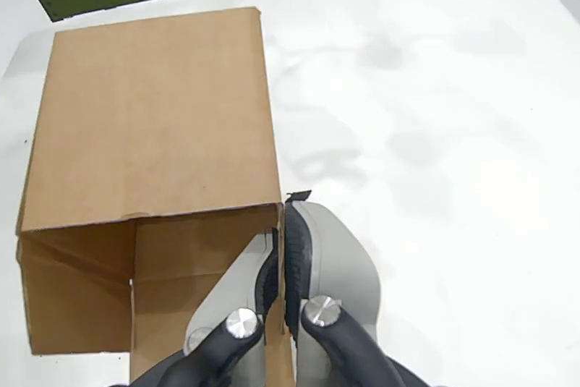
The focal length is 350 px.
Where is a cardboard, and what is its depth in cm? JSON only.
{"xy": [151, 181], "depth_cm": 11.1}
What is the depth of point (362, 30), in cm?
33.7
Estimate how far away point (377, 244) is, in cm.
23.4
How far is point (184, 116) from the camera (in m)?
0.12
